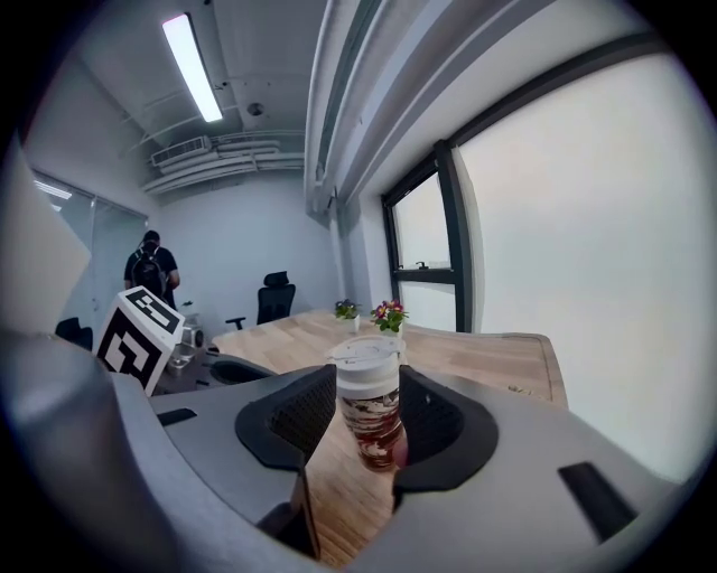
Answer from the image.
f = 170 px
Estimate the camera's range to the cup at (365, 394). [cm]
It's roughly 13.5 cm from the lens.
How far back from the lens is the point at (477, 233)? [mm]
Roughly 884 mm.
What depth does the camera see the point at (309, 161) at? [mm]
The point at (309, 161) sits about 1256 mm away.
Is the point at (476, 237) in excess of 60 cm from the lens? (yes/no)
Yes.
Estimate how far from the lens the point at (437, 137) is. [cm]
The depth is 81.6 cm.
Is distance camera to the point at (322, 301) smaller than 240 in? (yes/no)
Yes.
